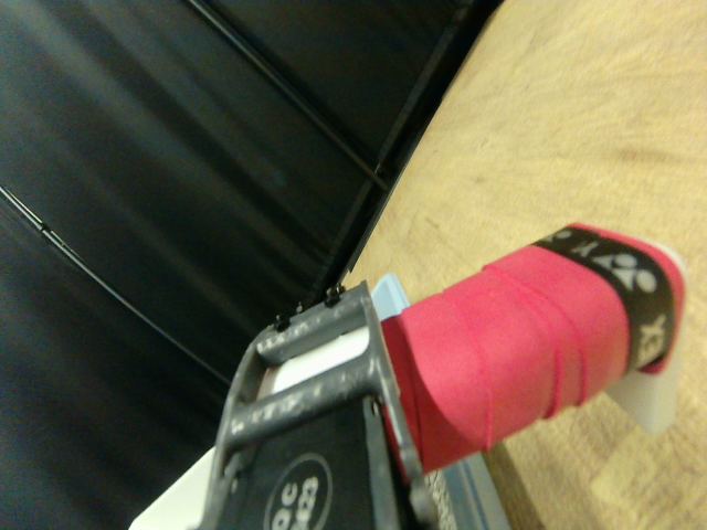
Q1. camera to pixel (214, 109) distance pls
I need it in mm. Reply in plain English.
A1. The distance from the camera to pixel (214, 109) is 662 mm.

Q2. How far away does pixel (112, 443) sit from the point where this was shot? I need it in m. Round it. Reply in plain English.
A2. From the lens, pixel (112, 443) is about 0.65 m away.

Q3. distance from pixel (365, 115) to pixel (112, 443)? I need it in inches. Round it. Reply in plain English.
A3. Taking depth into account, pixel (365, 115) and pixel (112, 443) are 34 in apart.

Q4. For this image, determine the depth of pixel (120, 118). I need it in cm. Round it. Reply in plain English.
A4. Pixel (120, 118) lies at roughly 65 cm from the camera.

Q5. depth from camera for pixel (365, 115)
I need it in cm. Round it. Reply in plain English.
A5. From the lens, pixel (365, 115) is about 68 cm away.

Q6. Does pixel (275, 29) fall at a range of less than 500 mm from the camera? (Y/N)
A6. N

